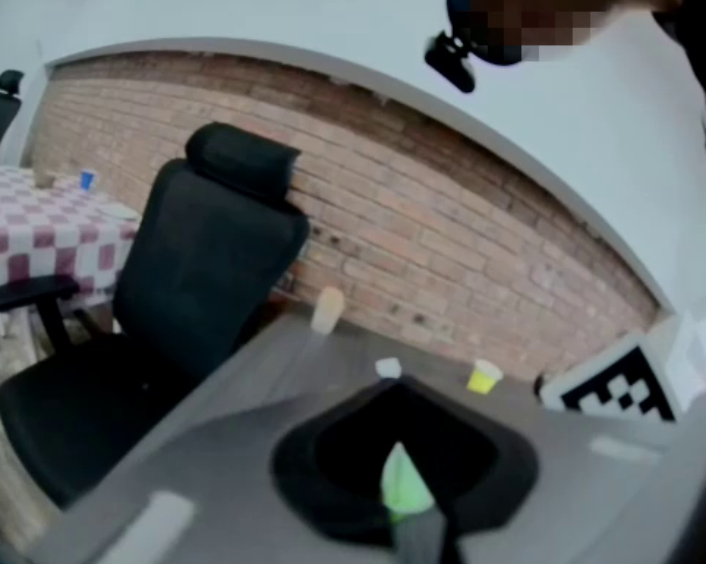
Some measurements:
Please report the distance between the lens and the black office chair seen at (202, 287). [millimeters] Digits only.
501
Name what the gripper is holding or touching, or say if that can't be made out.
Can't be made out clearly
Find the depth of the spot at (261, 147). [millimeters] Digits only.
487
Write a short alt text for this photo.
A tilted wrist-camera view shows a grey table and a black office chair in front of a brick wall.
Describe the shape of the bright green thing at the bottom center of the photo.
Pointed, roughly triangular
